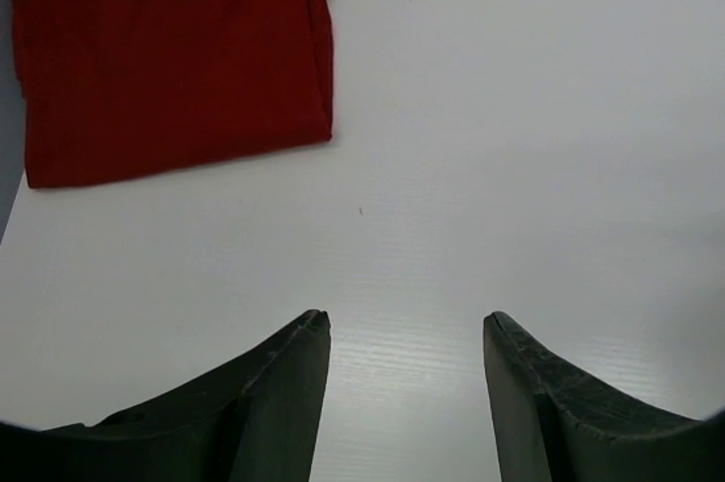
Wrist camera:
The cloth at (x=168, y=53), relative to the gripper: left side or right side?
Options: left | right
left
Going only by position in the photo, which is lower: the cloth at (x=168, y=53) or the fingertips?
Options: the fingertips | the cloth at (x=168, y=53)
the fingertips
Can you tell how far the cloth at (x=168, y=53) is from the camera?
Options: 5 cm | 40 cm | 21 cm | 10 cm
40 cm
